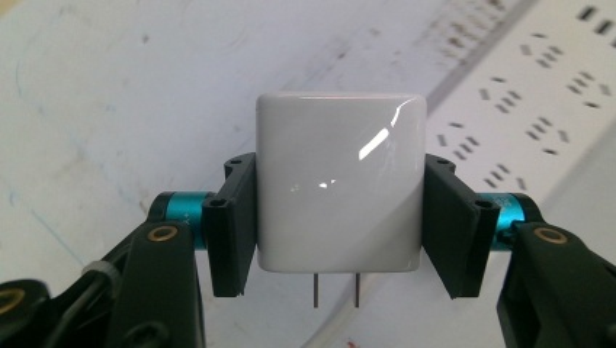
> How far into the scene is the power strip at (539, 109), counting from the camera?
It's 19.9 cm away.
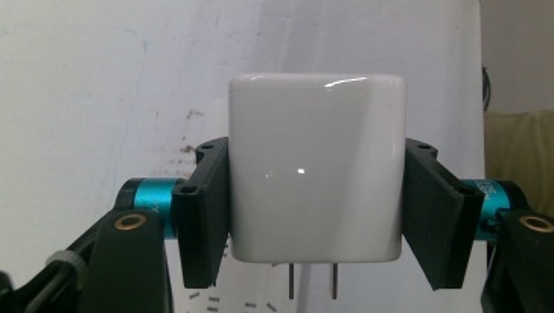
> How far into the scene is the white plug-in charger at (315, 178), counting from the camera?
It's 7.7 cm away.
